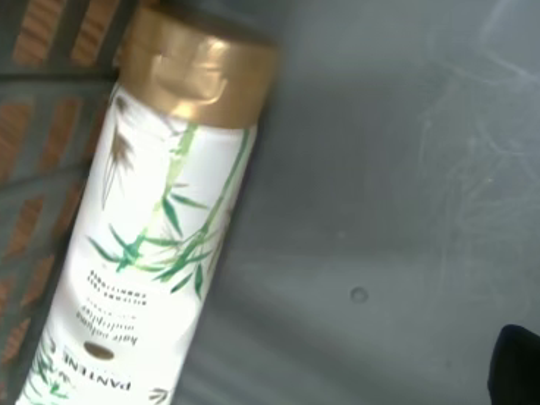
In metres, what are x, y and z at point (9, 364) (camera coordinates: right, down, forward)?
(-0.121, 0.075, 0.214)

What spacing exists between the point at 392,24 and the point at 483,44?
31 millimetres

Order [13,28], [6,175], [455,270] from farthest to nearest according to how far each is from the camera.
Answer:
[455,270] > [6,175] > [13,28]

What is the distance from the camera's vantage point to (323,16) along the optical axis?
0.168 meters

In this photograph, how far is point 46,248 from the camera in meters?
0.183

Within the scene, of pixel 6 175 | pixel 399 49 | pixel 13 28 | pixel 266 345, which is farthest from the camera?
pixel 266 345

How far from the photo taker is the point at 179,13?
147mm

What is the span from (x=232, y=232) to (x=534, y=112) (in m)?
0.119

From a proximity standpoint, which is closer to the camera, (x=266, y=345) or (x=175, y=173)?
(x=175, y=173)

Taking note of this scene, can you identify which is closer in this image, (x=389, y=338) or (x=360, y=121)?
(x=360, y=121)

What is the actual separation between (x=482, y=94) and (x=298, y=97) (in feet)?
0.207

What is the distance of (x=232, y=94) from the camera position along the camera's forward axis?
14.3cm

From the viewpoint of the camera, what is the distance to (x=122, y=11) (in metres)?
0.143

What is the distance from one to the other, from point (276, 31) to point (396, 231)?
0.088 meters

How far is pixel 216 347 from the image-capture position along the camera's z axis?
0.712 feet

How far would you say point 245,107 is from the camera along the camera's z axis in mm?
149

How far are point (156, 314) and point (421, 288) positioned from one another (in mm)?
104

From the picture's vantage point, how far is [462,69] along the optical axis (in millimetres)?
167

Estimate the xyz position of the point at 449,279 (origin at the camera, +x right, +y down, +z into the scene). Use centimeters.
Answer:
(6.9, 3.0, 19.2)

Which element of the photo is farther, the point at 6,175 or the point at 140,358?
the point at 140,358

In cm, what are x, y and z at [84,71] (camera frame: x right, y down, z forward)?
(-5.7, -4.1, 14.2)

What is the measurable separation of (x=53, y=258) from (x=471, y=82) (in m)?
0.175

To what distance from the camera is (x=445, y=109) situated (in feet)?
0.565
